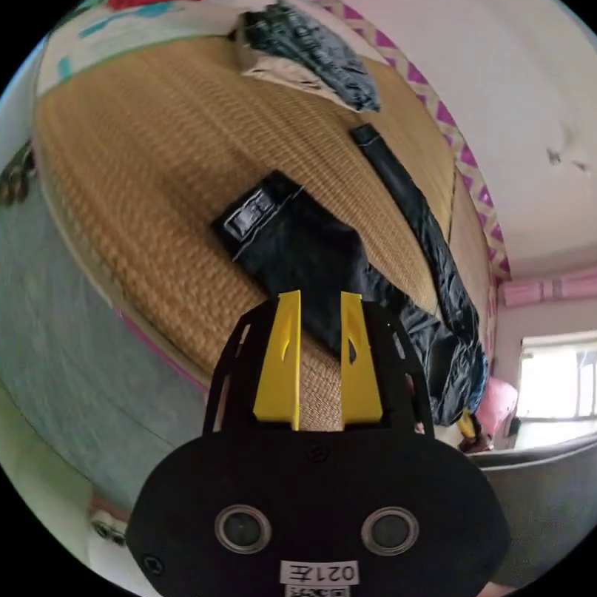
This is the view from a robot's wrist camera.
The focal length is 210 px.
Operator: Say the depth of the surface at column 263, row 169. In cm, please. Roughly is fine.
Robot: 24 centimeters
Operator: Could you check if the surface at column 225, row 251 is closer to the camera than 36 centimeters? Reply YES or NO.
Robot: YES
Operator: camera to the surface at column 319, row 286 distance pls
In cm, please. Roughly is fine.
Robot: 26 centimeters
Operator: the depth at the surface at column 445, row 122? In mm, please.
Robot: 933 millimeters
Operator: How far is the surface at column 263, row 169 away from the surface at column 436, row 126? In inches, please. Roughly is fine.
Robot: 65 inches
